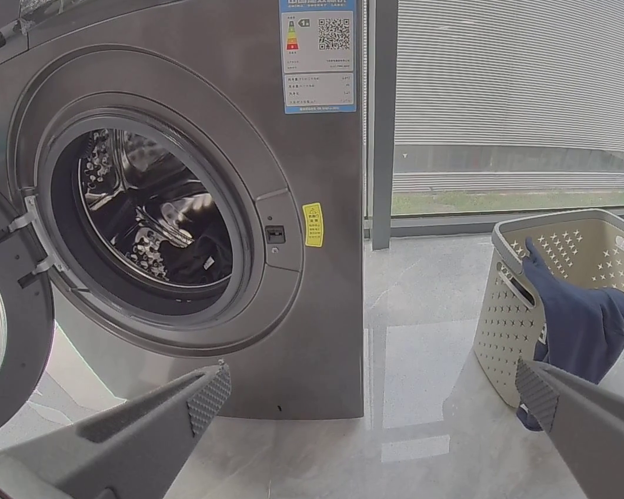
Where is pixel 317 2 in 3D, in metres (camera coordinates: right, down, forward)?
(-0.003, -0.206, 0.208)

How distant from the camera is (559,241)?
0.572m

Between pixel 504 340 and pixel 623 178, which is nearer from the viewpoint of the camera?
pixel 504 340

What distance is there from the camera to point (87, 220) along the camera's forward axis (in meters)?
0.458

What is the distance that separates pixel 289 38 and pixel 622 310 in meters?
0.565

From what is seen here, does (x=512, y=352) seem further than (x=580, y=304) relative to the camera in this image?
Yes

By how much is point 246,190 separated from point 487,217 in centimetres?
115.0

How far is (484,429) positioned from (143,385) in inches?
28.07

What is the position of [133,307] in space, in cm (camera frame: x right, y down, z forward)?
(-28.4, 9.5, 46.1)

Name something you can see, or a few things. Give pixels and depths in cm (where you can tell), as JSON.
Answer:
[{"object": "grey front-loading washing machine", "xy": [319, 292], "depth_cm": 39.1}, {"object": "drum", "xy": [142, 221]}]

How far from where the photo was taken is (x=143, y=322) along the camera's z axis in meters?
0.476

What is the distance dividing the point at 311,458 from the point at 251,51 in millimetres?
666

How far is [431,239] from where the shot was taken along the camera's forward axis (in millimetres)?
1140

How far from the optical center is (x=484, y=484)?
1.444 ft

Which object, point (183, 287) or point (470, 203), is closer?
point (183, 287)

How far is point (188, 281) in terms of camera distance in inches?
21.78

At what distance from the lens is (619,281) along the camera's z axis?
0.505m

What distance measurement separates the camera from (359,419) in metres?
0.605
